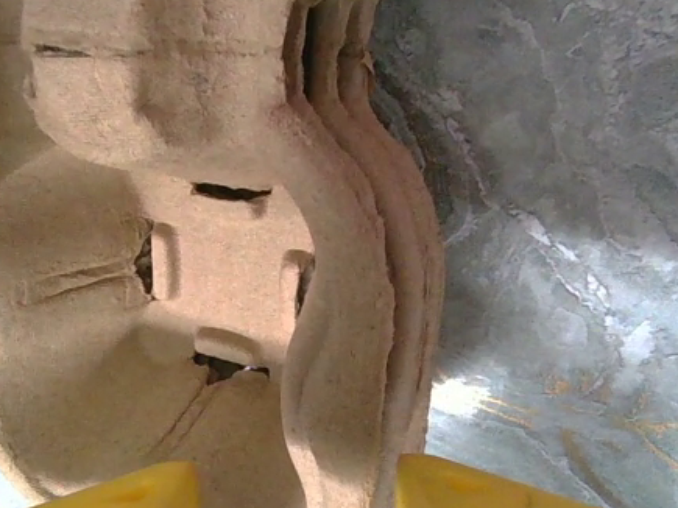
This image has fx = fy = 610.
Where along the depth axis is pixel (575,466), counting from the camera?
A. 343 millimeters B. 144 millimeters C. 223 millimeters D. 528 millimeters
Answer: B
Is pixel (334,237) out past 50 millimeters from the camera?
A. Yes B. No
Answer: A
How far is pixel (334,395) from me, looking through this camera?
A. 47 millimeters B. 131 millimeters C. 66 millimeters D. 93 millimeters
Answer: D
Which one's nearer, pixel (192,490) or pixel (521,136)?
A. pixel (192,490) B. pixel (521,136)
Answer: A
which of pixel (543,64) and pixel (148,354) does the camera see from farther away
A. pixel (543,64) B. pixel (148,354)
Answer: B
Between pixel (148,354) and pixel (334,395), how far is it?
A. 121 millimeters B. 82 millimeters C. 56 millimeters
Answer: B
